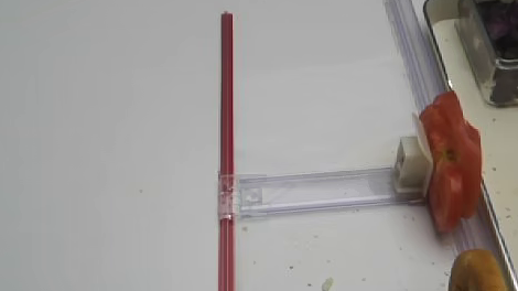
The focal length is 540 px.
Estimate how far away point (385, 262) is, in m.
0.373
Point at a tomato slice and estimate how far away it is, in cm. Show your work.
Position in the image: (445, 189)
Endpoints: (445, 161), (445, 233)
Span in the image = 233 - 161 = 72 px
Physical span: about 4.7 cm
Distance = focal length * physical span / span in the image = 540 * 4.7 / 72 = 35.2 cm
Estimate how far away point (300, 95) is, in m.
0.469
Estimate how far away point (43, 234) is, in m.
0.395
